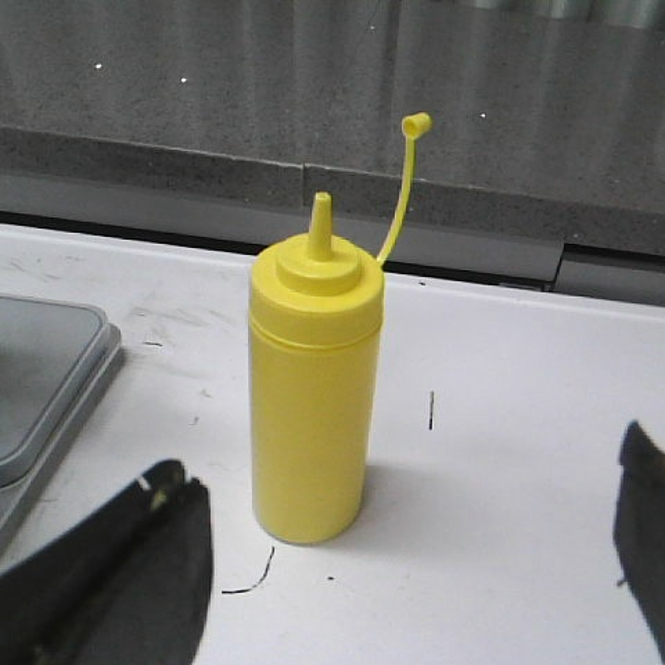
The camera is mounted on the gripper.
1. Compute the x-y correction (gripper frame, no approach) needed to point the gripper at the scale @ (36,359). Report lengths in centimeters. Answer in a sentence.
To line the gripper up with the scale @ (36,359) in its own frame, it should move 22.6 cm left and 10.3 cm down.
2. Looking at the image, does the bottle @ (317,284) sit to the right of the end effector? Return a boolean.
false
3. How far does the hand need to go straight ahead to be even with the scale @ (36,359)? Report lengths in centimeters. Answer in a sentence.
The remaining forward travel before the fingers are even with the scale @ (36,359) is 29.0 cm.
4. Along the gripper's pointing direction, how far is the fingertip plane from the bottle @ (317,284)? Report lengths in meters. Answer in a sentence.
Depth-wise, along the approach, the bottle @ (317,284) lies in front of the fingers by 0.176 m.
